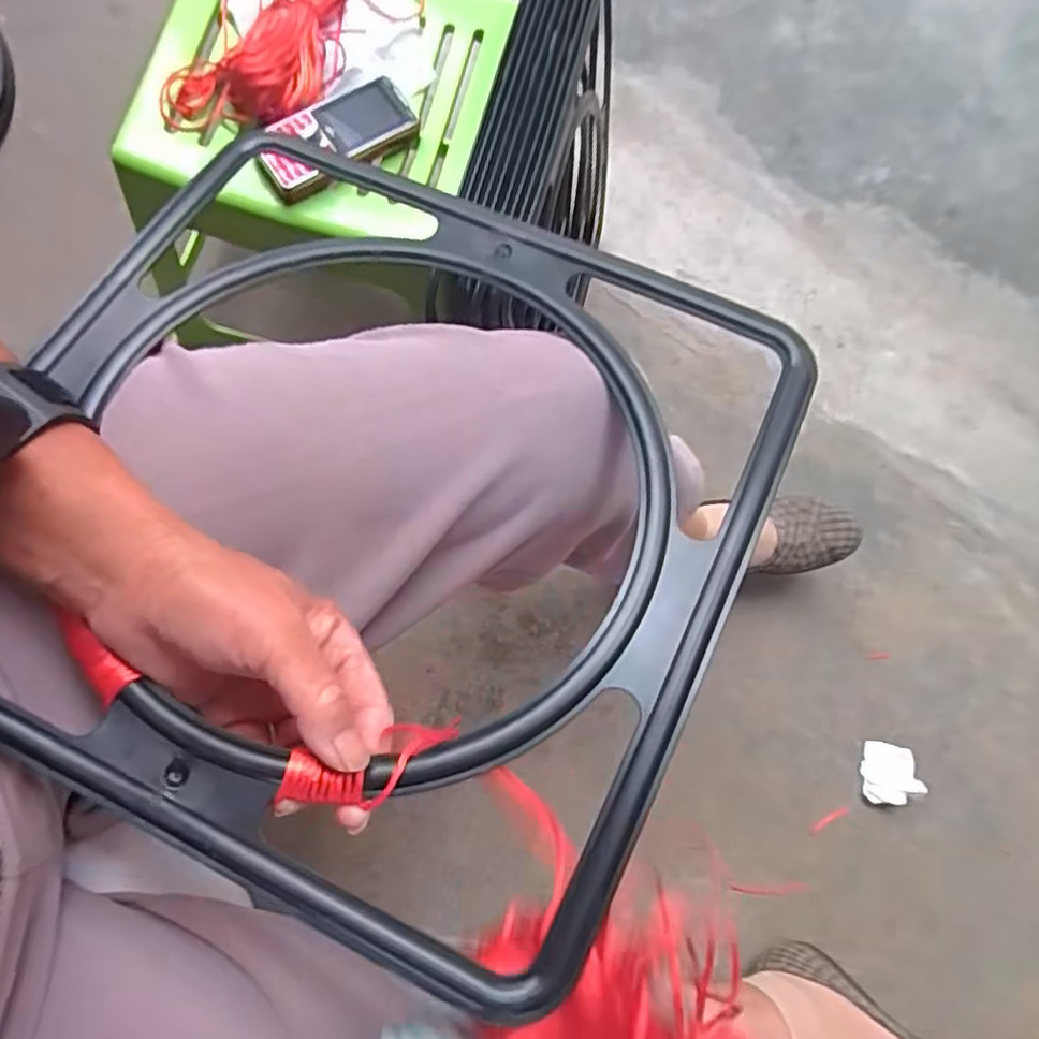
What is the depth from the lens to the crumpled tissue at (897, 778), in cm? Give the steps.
Edges: (860, 786), (927, 787)
Real span across the line of sight ≈ 7.3 cm
Span in pixels = sqrt((927 - 860)^2 + (787 - 786)^2) = 67 px
Focal length ≈ 710 px
Distance = focal length * real span / span in pixels = 710 * 7.3 / 67 = 77.4 cm
